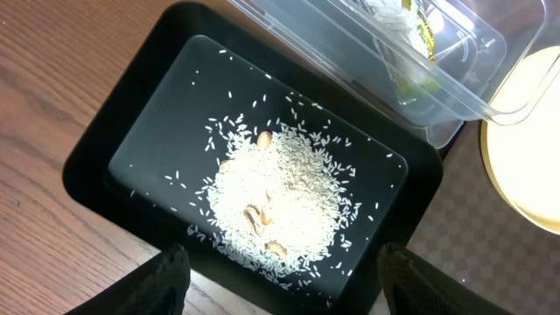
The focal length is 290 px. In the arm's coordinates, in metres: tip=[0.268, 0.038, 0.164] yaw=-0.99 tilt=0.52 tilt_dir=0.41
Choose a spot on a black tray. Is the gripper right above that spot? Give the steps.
Black tray: pixel (143, 141)
Going straight down, the gripper lands at: (263, 205)
Error right in the picture ≈ -0.111 m
Error up in the picture ≈ 0.057 m
Picture right, in the arm's axes = (cos(yaw), sin(yaw)) = (cos(-0.99), sin(-0.99)) = (0.549, -0.836)
Picture up, in the arm's axes = (-sin(yaw), cos(yaw)) = (0.836, 0.549)
Move = error right × picture right + error up × picture up = -0.111 × (0.549, -0.836) + 0.057 × (0.836, 0.549) = (-0.013, 0.124) m
Target = tip + move = (0.268, 0.038) + (-0.013, 0.124) = (0.255, 0.162) m
Distance to move = √((-0.013)² + 0.124²) = 0.125 m
Lined up (within 0.02 m)? 0.125 ≥ 0.02, so no
